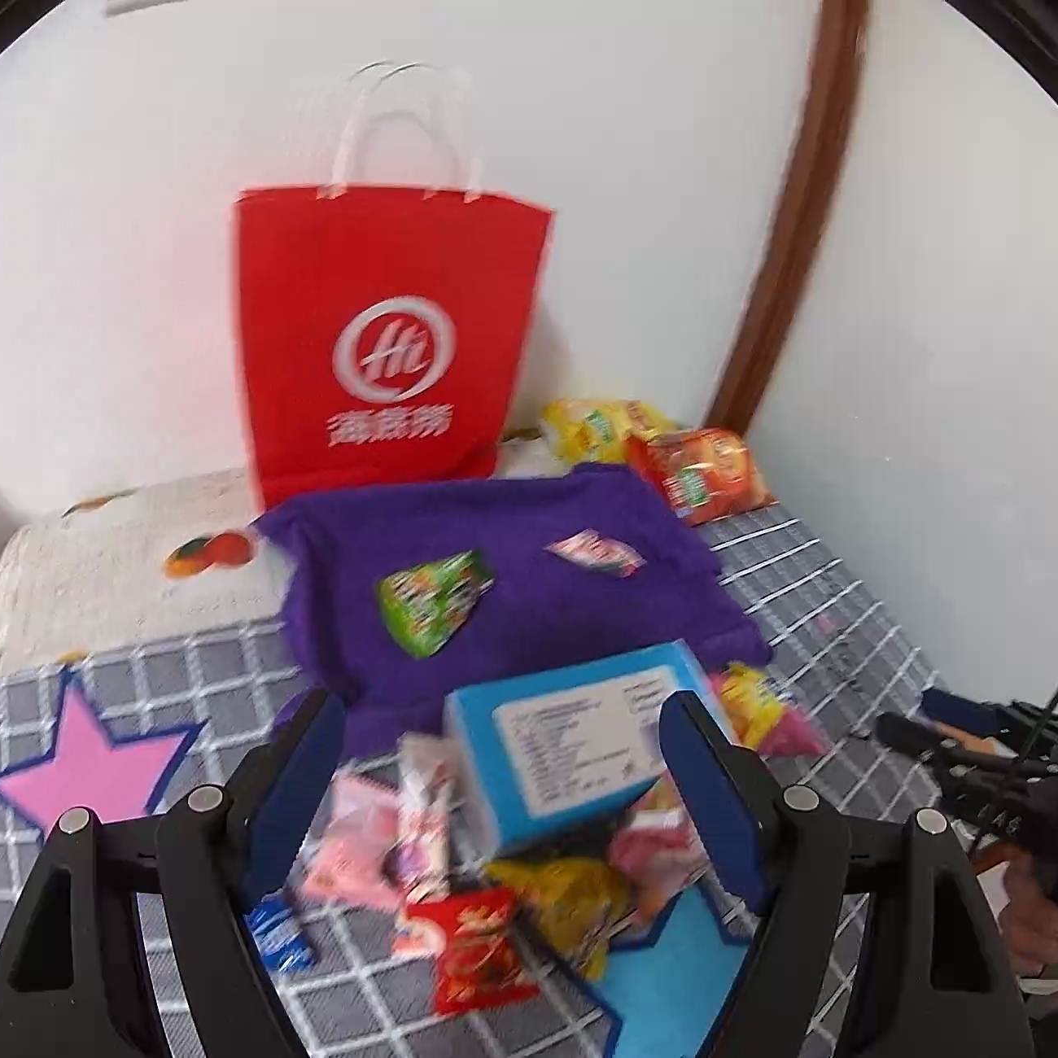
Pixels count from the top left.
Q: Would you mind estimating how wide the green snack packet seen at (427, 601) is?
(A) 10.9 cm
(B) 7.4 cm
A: B
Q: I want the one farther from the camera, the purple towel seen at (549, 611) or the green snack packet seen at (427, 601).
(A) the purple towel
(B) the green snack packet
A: A
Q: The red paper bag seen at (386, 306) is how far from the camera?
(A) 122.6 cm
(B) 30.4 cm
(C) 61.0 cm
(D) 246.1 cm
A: B
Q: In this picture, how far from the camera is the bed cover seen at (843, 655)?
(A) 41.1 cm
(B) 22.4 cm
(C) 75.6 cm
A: A
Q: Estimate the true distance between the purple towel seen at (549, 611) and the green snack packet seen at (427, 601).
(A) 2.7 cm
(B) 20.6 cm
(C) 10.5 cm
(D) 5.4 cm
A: C
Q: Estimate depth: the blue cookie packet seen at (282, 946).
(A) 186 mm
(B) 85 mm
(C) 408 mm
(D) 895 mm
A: A
